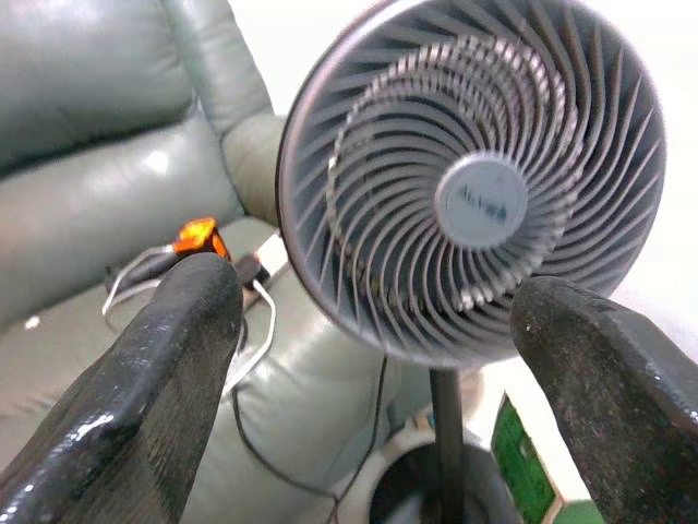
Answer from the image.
- Determine the additional camera distance of the spot at pixel (50,321) over the spot at pixel (514,323). Use a full sentence.
- In this image, the spot at pixel (50,321) is behind the spot at pixel (514,323) by roughly 69 cm.
- Determine the additional camera distance of the spot at pixel (248,54) over the spot at pixel (581,182). Use a full sentence.
- In this image, the spot at pixel (248,54) is behind the spot at pixel (581,182) by roughly 73 cm.
- Determine the additional camera distance of the spot at pixel (454,137) over the spot at pixel (553,367). Use a full sentence.
- In this image, the spot at pixel (454,137) is behind the spot at pixel (553,367) by roughly 19 cm.
- Please determine how far apart the spot at pixel (553,367) and the spot at pixel (248,54) are. Use a full sentence.
- The vector from the spot at pixel (553,367) to the spot at pixel (248,54) has a length of 109 cm.
- camera to the spot at pixel (584,399) distance pls
Use a full sentence.
- The camera depth at the spot at pixel (584,399) is 8 cm.
- If you stretched a string from the spot at pixel (454,137) straight to the spot at pixel (50,321), how long would it be? Use a full sentence.
- The direct distance between the spot at pixel (454,137) and the spot at pixel (50,321) works out to 82 cm.
